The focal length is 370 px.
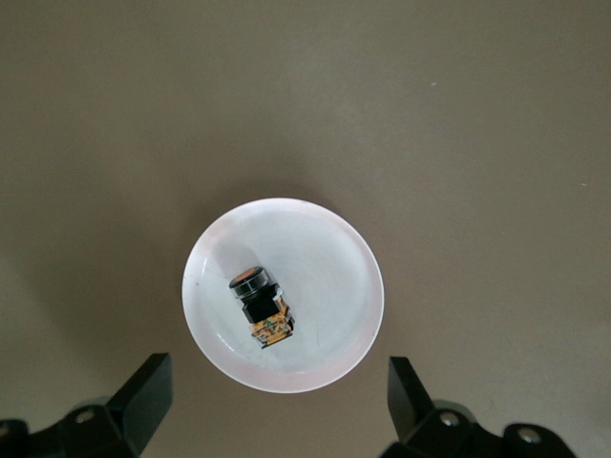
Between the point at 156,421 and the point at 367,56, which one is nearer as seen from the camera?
the point at 156,421

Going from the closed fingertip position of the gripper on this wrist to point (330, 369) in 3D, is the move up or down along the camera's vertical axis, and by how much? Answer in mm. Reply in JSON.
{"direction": "down", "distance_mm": 73}

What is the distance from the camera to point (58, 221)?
35.7cm

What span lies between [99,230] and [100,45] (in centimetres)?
17.0

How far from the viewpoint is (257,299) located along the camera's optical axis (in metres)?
0.324

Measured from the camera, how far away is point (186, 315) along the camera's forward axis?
344 millimetres

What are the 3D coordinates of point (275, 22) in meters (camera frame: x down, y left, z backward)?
(-0.180, 0.028, -0.318)

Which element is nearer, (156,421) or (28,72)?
(156,421)

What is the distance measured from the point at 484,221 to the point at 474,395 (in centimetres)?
17.2

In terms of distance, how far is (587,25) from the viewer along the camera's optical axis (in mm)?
305

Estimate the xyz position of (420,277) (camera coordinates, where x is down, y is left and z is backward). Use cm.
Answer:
(4.4, -10.5, -34.5)

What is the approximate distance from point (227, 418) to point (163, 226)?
20.7 centimetres

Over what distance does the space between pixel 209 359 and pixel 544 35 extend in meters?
0.410

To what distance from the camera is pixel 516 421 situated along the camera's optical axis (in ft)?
1.189

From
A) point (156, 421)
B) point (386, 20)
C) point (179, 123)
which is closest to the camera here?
point (156, 421)

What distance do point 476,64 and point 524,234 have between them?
156mm

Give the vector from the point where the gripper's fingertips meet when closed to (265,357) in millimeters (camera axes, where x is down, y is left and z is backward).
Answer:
(64, 30, -196)

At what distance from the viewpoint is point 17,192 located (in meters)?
0.354

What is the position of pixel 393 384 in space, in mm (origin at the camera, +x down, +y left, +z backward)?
(58, -32, -139)

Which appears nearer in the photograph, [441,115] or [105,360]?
[441,115]

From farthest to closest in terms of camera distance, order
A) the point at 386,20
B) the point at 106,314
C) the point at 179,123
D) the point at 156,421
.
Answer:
the point at 106,314, the point at 179,123, the point at 386,20, the point at 156,421

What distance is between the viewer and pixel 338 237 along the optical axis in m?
0.335

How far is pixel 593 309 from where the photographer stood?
341mm

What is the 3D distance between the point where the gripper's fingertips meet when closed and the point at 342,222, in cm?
18.1

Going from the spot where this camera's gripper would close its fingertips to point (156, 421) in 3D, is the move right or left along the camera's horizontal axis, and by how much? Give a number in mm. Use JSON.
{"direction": "left", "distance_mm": 45}

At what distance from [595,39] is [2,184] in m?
0.550

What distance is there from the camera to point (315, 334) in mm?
354
